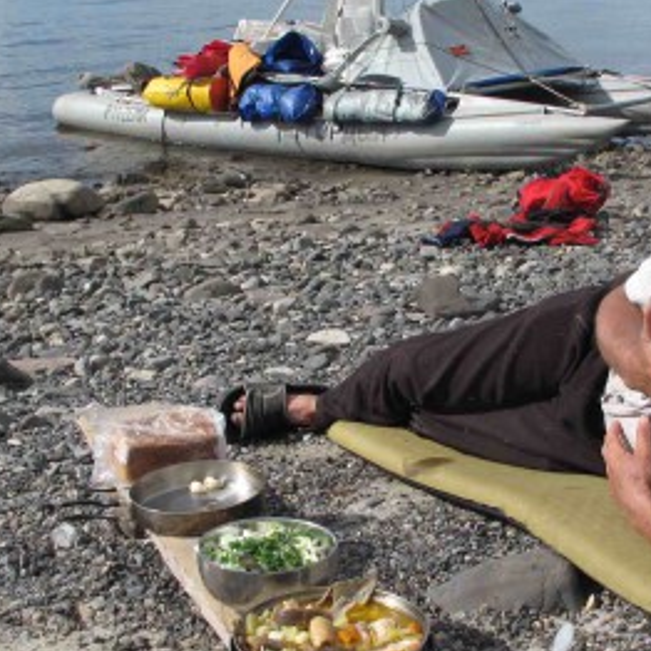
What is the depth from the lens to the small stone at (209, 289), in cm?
899.2
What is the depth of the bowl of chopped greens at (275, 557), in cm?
415.4
